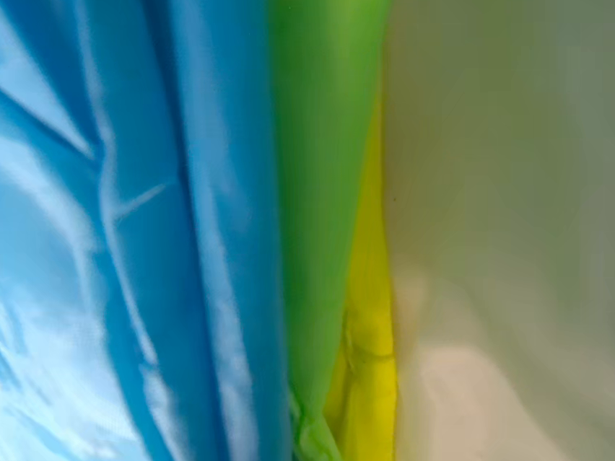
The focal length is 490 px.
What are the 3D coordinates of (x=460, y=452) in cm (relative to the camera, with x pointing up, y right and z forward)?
(-4.5, 3.2, 10.6)

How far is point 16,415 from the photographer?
0.128 meters

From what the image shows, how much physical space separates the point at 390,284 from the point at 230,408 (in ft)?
0.164

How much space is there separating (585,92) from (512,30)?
0.013m

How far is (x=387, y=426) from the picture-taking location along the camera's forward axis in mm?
116

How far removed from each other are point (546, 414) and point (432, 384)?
2.3 cm

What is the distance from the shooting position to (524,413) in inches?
3.74

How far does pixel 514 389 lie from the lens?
95 mm

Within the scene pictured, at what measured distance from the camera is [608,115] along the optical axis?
0.251 ft

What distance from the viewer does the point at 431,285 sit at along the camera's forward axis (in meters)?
0.103

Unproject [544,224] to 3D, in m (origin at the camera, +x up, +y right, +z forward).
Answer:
(0.000, 0.037, 0.085)

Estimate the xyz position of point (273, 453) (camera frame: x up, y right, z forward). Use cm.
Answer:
(-3.5, -0.6, 7.9)

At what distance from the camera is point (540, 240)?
86 millimetres

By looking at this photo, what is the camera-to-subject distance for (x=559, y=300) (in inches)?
3.41

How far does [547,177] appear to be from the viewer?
83mm
